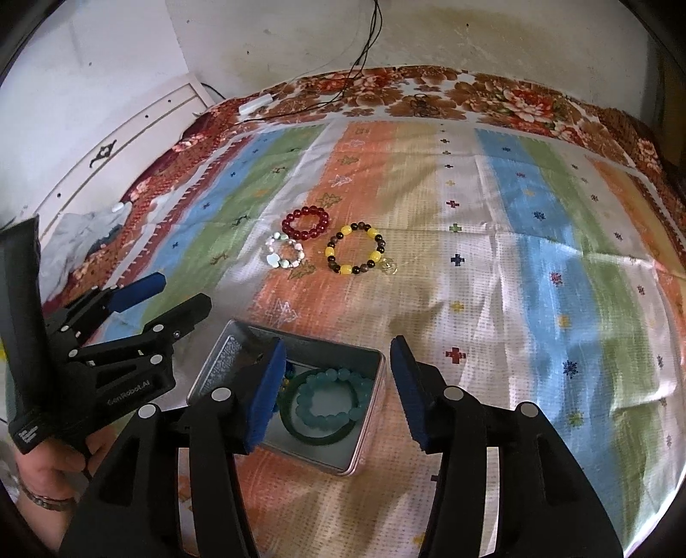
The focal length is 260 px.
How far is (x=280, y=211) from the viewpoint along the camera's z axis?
16.25 inches

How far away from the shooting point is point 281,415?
0.729ft

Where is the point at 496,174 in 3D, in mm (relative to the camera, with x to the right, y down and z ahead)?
(273, -188, 382)

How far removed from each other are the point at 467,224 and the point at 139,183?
967 millimetres

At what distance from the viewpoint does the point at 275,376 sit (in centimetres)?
10.0

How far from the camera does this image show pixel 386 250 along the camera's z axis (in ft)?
1.06

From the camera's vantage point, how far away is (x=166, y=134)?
2.628ft

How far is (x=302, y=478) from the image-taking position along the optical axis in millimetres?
173

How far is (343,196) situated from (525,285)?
298mm

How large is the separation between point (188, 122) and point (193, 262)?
3.140 ft

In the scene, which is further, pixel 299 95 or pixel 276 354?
pixel 299 95

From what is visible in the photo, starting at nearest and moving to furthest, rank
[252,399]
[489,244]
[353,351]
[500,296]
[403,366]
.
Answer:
[252,399] → [403,366] → [353,351] → [500,296] → [489,244]

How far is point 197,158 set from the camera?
67.7 cm

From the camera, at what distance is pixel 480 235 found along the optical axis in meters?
0.30

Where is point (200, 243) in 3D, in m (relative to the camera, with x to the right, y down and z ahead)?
(-0.245, -0.066, 0.406)

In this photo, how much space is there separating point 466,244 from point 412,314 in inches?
4.73

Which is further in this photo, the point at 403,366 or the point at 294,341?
the point at 294,341

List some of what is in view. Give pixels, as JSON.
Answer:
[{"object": "turquoise bead bracelet", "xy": [334, 397]}, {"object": "green bangle", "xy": [300, 431]}, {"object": "open rectangular metal tin", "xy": [368, 434]}]
